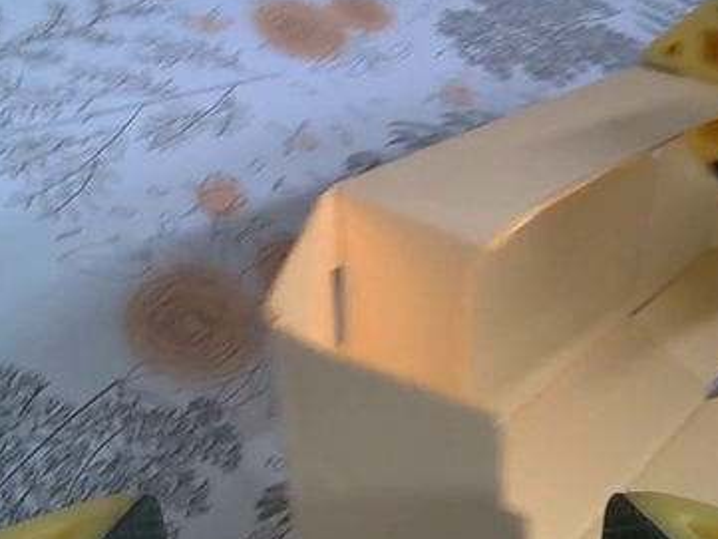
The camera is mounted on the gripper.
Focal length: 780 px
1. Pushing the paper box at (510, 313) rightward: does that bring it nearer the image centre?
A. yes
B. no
B
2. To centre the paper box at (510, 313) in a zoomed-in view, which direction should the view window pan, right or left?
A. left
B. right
B
